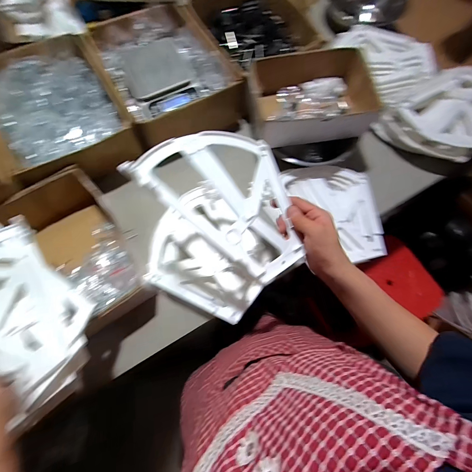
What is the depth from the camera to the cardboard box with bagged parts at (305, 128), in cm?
57.1
